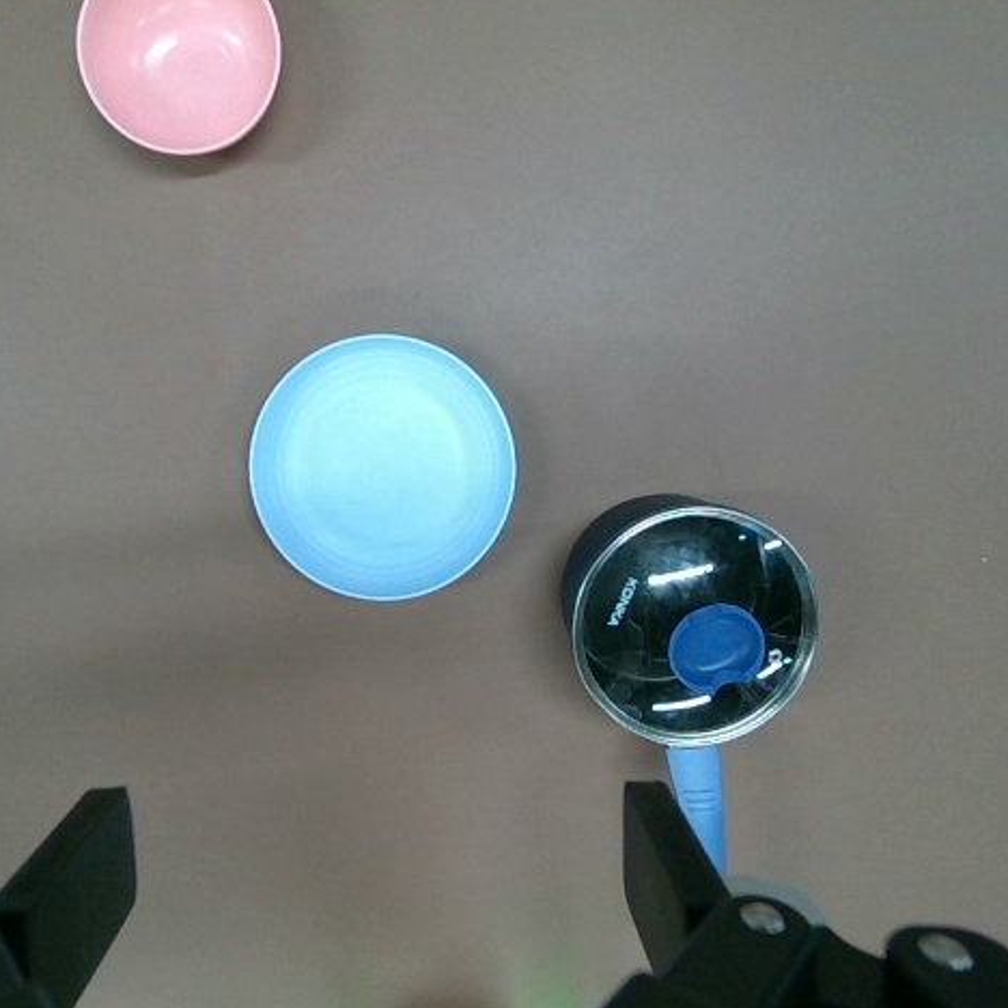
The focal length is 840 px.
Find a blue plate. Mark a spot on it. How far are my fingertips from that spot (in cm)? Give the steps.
Where the fingertips would meet: at (379, 800), depth ≈ 16.4 cm
Blue plate: at (380, 466), depth ≈ 64.2 cm
Ahead = object depth - fingertip depth = 64.2 - 16.4 = 47.8 cm
Right of the fingertips ≈ -3.1 cm
Down from the fingertips ≈ -8.3 cm
Straight-line distance = sqrt(ahead^2 + right^2 + down^2) = sqrt(47.8^2 + (-3.1)^2 + (-8.3)^2) = 48.6 cm
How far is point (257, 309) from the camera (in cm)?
63.2
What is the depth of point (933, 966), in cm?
9.3
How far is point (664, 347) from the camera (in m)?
0.633
